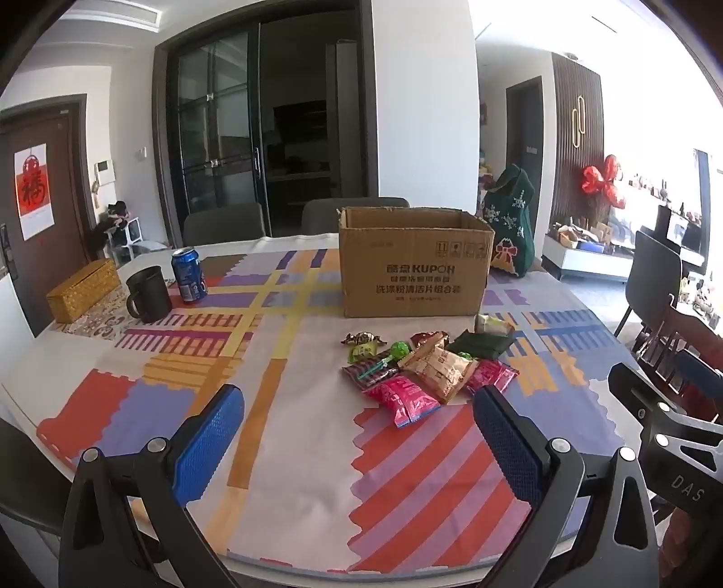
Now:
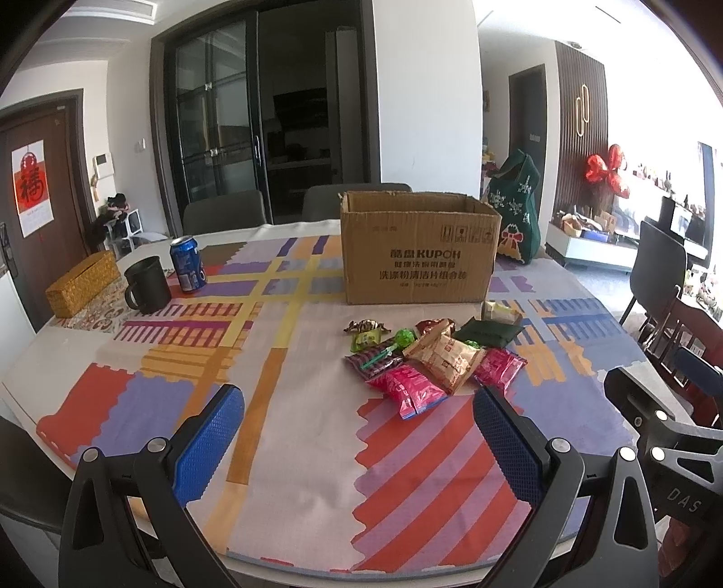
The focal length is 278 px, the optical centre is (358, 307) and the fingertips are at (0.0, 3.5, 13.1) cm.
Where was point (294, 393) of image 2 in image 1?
[293, 402]
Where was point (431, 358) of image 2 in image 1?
[425, 369]
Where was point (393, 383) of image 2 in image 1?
[388, 393]
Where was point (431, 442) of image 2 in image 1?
[425, 449]
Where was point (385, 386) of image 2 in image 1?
[381, 396]
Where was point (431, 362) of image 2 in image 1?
[425, 373]
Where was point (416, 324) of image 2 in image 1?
[411, 337]
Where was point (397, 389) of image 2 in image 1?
[392, 399]
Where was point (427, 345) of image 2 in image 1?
[421, 357]
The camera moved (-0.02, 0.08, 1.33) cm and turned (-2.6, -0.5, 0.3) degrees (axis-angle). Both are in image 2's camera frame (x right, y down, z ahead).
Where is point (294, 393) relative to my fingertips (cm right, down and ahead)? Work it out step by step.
In image 1: (293, 402)
Lens distortion: small
With the camera's turn undone = (293, 402) rotated by (2.6, 0.5, -0.3) degrees = (297, 388)
Parallax in y = 388 - 393 = -5 px, too small to triangulate
Estimated depth ~ 29.8 cm
Right of the camera ~ -7.2 cm
Down from the camera ~ 9.7 cm
From the fingertips = (right, down, depth) - fingertips = (-7.2, 9.7, 29.8) - (0.0, 3.5, 13.1) = (-7.2, 6.2, 16.7) cm
Is that point where the fingertips would close? no
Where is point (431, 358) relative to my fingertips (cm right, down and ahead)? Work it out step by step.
In image 1: (425, 369)
Lens distortion: small
With the camera's turn undone = (425, 369) rotated by (2.6, 0.5, -0.3) degrees = (427, 356)
Parallax in x = 427 - 431 = -4 px, too small to triangulate
Estimated depth ~ 30.0 cm
Right of the camera ~ 8.1 cm
Down from the camera ~ 5.6 cm
From the fingertips = (right, down, depth) - fingertips = (8.1, 5.6, 30.0) - (0.0, 3.5, 13.1) = (8.1, 2.1, 16.9) cm
Is that point where the fingertips would close? no
